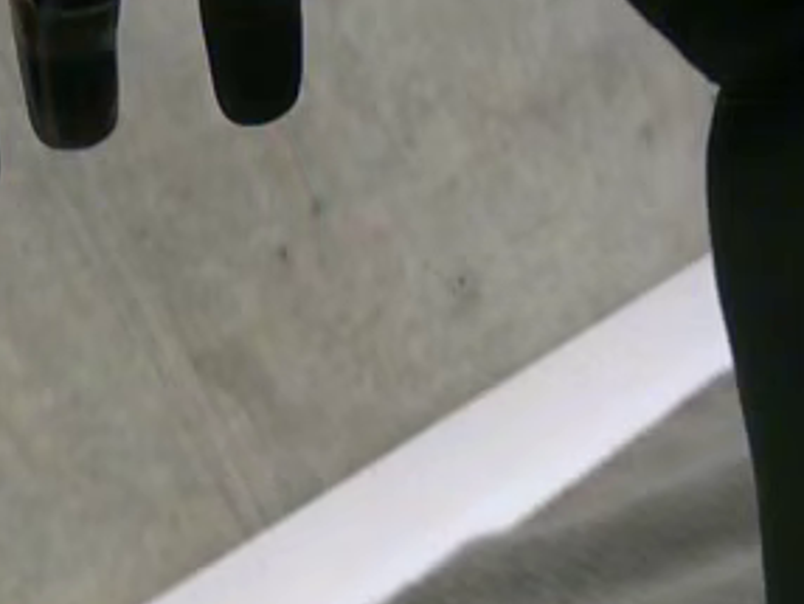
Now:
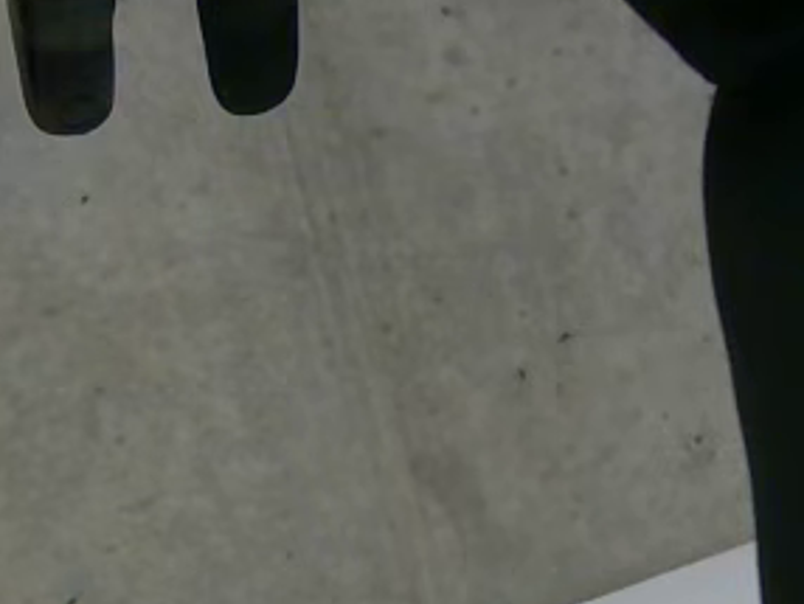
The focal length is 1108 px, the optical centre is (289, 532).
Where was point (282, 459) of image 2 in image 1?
[66, 385]
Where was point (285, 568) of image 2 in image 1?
[93, 489]
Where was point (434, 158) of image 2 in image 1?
[153, 51]
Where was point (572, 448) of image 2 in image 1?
[343, 314]
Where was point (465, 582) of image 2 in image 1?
[268, 464]
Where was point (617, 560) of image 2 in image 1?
[405, 411]
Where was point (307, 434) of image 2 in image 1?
[86, 355]
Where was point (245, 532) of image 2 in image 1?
[47, 463]
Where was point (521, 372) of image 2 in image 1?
[281, 251]
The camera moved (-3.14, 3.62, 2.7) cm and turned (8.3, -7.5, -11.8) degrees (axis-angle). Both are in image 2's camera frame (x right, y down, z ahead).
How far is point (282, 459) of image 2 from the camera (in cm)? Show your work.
Match in image 1: (66, 385)
Lens distortion: small
Corrected for the turn = (66, 385) rotated by (-8.3, 7.5, 11.8) degrees = (232, 520)
Parallax in y = 520 - 459 = 61 px
Pixels from centre = 520 - 532 = -12 px
Depth = (focal length × move down - pixels from centre × move ahead) / parallax = (1108 × 3.62 - (-12) × 2.7) / 61 = (4010.96 - (-32.4)) / 61 = 4043.36 / 61 = 66.3 cm
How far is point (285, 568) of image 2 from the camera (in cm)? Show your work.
Match in image 1: (93, 489)
Lens distortion: small
Corrected for the turn = (93, 489) rotated by (-8.3, 7.5, 11.8) degrees = (235, 625)
Parallax in y = 625 - 568 = 57 px
Pixels from centre = 625 - 532 = 93 px
Depth = (focal length × move down - pixels from centre × move ahead) / parallax = (1108 × 3.62 - 93 × 2.7) / 57 = (4010.96 - 251.1) / 57 = 3759.86 / 57 = 66.0 cm
